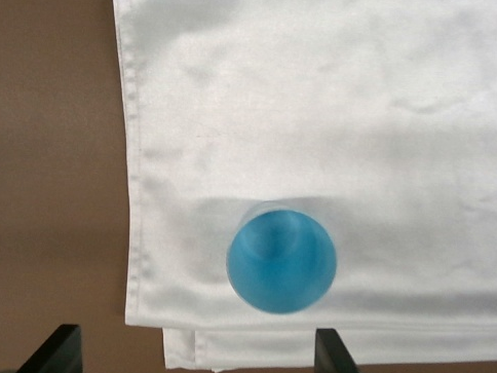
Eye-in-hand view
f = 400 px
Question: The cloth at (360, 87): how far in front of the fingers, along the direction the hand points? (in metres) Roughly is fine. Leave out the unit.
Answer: 0.18

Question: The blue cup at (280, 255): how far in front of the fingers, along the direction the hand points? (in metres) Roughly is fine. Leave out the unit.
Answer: 0.18

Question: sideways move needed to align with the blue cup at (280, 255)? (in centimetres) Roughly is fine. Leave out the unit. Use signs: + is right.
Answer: +6

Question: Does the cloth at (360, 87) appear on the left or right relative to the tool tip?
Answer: right

